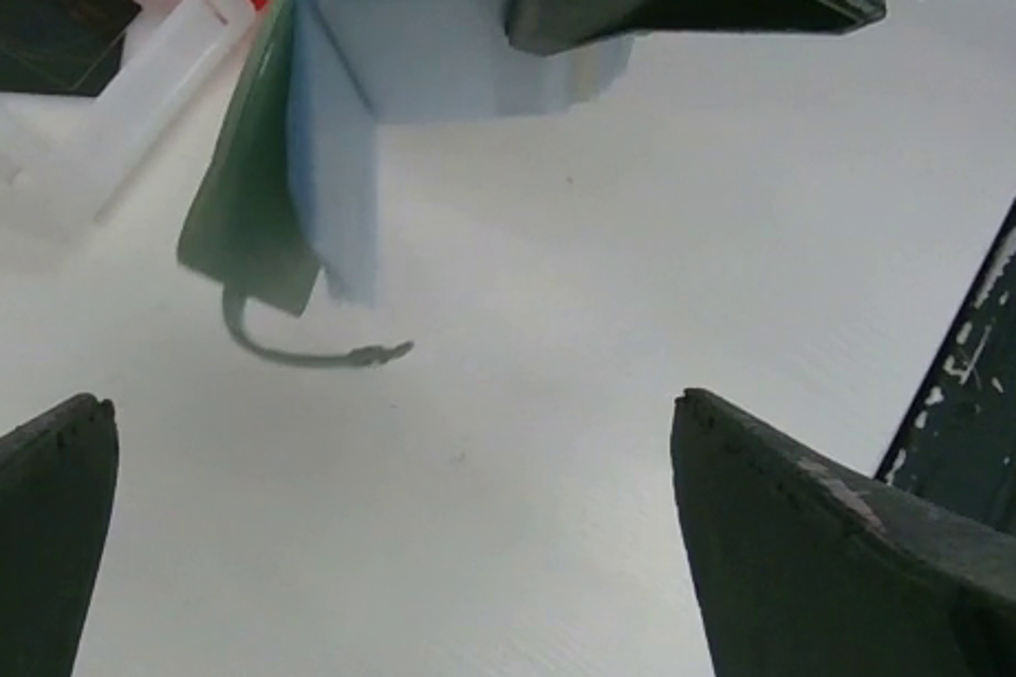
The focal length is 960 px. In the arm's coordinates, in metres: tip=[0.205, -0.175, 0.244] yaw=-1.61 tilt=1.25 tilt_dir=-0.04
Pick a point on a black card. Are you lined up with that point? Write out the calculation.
Black card: at (34, 27)
Spot straight below the gripper: (396, 559)
Error right in the image ≈ -0.166 m
Error up in the image ≈ 0.237 m
Image right, in the arm's axes = (cos(yaw), sin(yaw)) = (cos(-1.61), sin(-1.61)) = (-0.039, -0.999)
Image up, in the arm's axes = (-sin(yaw), cos(yaw)) = (0.999, -0.039)
Move = error right * image right + error up * image up = -0.166 * (-0.039, -0.999) + 0.237 * (0.999, -0.039) = (0.243, 0.157) m
Target = tip + move = (0.205, -0.175) + (0.243, 0.157) = (0.448, -0.018) m
Distance to move = sqrt(0.243^2 + 0.157^2) = 0.289 m
Lined up (within 0.02 m)? 0.289 >= 0.02, so no
